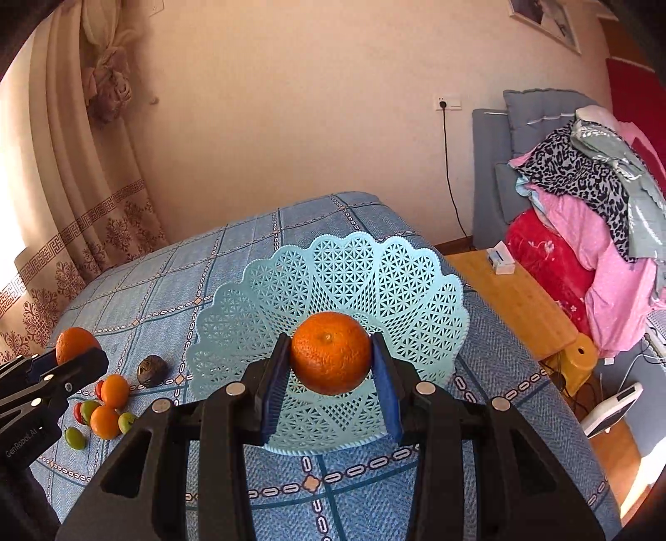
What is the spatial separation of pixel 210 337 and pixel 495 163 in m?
1.460

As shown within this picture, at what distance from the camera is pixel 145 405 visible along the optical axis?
199 millimetres

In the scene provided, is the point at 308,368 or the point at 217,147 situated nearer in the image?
the point at 308,368

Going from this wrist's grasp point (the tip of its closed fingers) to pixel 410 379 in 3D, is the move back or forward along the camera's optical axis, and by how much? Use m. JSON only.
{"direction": "back", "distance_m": 0.047}

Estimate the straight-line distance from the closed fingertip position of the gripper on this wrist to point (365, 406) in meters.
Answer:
0.068

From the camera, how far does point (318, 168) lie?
3.631ft

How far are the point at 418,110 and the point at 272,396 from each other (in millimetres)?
1334

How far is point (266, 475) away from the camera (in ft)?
0.459

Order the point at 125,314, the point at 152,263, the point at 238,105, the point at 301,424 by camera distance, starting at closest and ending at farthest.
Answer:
the point at 301,424 → the point at 125,314 → the point at 152,263 → the point at 238,105

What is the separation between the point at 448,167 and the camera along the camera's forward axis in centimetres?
119.7

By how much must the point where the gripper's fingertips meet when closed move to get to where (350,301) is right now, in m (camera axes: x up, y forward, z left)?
(0.010, 0.130, -0.020)

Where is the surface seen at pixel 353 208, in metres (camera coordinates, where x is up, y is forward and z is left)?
(0.117, 0.439, -0.041)

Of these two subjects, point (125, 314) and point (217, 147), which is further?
point (217, 147)

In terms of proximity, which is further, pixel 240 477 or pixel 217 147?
pixel 217 147

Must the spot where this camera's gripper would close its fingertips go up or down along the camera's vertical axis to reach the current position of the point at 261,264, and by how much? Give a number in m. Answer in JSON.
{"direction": "up", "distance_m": 0.047}

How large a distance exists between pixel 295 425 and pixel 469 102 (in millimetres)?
1533

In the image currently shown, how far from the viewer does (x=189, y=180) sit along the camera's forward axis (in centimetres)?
100.9

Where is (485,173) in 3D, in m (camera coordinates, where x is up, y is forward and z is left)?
(0.556, 1.136, -0.846)

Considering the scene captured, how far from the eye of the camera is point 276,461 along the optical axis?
0.486ft

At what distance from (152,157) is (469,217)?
5.830 ft

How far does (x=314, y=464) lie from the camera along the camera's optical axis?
0.141m

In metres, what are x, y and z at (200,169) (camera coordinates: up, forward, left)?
(0.485, 0.994, 0.595)

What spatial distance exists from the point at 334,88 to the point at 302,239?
93.7 centimetres

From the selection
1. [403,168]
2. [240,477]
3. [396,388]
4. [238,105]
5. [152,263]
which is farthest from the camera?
[403,168]

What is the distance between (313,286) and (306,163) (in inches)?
38.12

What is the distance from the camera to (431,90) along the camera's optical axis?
3.132ft

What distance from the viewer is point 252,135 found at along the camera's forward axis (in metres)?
0.967
